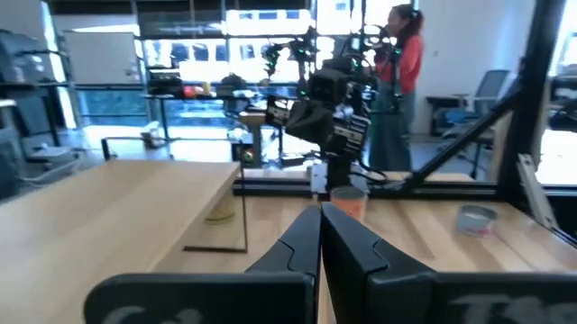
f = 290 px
Please tell me the depth of the surface at (x=225, y=238) as seen from the camera.
(1) 48.9cm
(2) 105.9cm
Answer:
1
Q: distance between the surface at (x=143, y=83) and the surface at (x=479, y=41)?
(1) 972.0cm
(2) 636.7cm
(3) 417.0cm
Answer:
3
What's the distance to the surface at (x=96, y=117) from the camera position?
(1) 370.1cm
(2) 216.5cm
Answer:
1
Has the surface at (x=479, y=41) got more than 200cm of space between it and the camera?
(1) No
(2) Yes
Answer:
2
Camera distance of the surface at (x=38, y=211)?
(1) 15.7cm
(2) 26.2cm
Answer:
2
Tell me the distance between the camera and the surface at (x=143, y=83).
(1) 360.2cm
(2) 718.2cm
Answer:
1
Relative to the surface at (x=193, y=207), how far back does the surface at (x=541, y=233) sit?
(1) 23.3cm
(2) 6.3cm
(3) 9.7cm
(4) 15.0cm
Answer:
1
